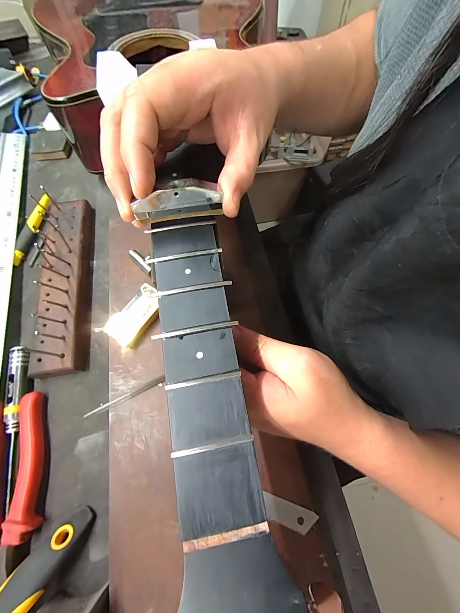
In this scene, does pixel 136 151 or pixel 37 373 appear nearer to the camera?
pixel 136 151

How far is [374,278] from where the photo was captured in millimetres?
178

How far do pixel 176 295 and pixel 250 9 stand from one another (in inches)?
20.48

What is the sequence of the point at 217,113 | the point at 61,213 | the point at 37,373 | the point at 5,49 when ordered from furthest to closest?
1. the point at 5,49
2. the point at 61,213
3. the point at 37,373
4. the point at 217,113

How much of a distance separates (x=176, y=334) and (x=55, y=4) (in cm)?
65.2

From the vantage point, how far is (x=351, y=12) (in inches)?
29.12

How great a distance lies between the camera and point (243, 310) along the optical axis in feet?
0.968

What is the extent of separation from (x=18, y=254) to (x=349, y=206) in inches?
16.59

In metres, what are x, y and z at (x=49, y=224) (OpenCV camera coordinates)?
(-0.246, -0.112, 0.322)

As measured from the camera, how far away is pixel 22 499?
211 millimetres

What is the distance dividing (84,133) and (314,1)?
1254mm

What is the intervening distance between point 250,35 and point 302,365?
520mm

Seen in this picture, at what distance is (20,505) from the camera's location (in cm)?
20.9

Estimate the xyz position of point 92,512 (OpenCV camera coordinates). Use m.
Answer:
(-0.127, 0.191, 0.218)

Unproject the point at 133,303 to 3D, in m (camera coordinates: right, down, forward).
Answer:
(-0.108, -0.003, 0.266)

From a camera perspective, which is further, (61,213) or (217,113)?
(61,213)

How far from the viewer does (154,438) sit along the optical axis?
22.5cm

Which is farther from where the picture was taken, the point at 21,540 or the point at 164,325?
the point at 21,540

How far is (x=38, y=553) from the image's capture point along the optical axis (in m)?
0.193

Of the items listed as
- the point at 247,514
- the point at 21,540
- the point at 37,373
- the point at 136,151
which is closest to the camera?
the point at 247,514

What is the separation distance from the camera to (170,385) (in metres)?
0.139

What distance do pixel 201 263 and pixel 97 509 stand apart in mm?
250

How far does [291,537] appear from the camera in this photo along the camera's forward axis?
0.192 metres
